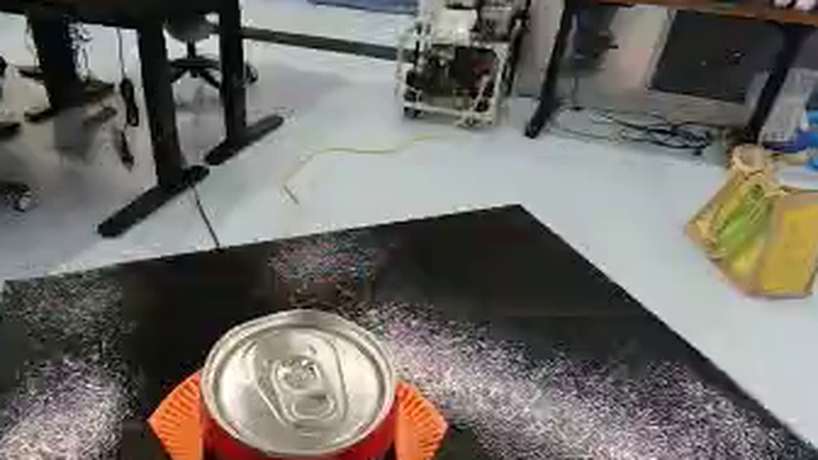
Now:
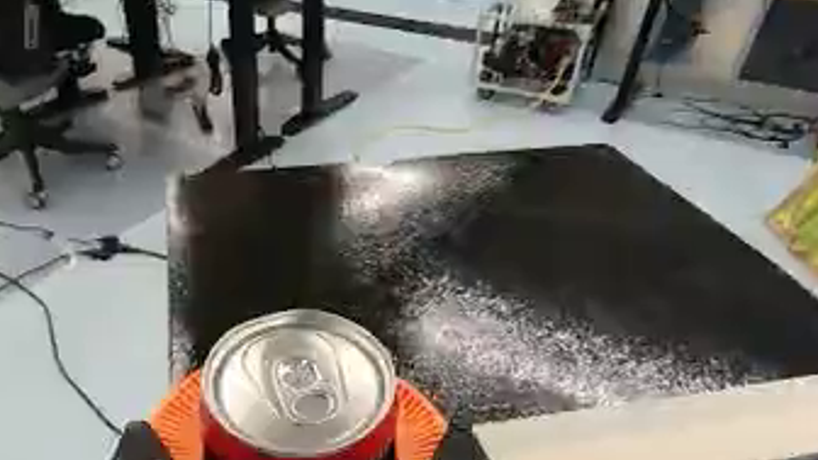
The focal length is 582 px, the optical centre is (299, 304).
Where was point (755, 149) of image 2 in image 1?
[671, 158]
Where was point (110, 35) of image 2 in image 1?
[20, 65]
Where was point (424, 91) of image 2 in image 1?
[351, 111]
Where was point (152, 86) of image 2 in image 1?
[67, 118]
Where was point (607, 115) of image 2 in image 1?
[529, 130]
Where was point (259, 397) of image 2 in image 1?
moved
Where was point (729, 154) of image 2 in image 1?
[646, 164]
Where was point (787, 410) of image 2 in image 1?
out of view
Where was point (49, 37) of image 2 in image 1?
out of view
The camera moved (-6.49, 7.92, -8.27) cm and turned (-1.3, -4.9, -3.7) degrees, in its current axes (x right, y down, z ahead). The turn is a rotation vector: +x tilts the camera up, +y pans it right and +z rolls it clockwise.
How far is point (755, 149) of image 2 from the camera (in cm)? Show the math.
In image 1: (671, 158)
Lens distortion: small
Corrected for the turn = (671, 158) rotated by (1.3, 4.9, 3.7) degrees = (758, 162)
Parallax in y = 162 − 149 = 13 px
Pixels from centre = 162 − 304 = -142 px
Depth = (focal length × move down − pixels from centre × move ahead) / parallax = (582 × 7.92 − (-142) × (-8.27)) / 13 = (4609.44 − 1174.34) / 13 = 3435.1 / 13 = 264.2 cm
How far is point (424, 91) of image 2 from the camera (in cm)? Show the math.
In image 1: (351, 111)
Lens distortion: small
Corrected for the turn = (351, 111) rotated by (1.3, 4.9, 3.7) degrees = (415, 99)
Parallax in x = 415 − 424 = -9 px, too small to triangulate
Depth ≈ 303.8 cm
